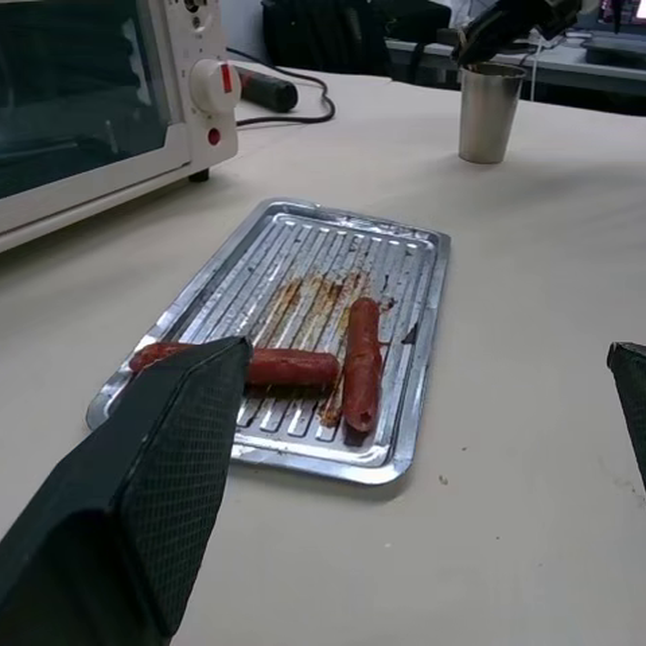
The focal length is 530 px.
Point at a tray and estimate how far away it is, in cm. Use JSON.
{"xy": [281, 283], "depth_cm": 32.2}
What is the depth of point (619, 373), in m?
0.101
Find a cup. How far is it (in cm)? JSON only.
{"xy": [491, 84], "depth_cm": 49.3}
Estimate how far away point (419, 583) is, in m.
0.185
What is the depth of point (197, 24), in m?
0.374
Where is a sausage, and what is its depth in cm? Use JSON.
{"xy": [362, 364], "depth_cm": 25.4}
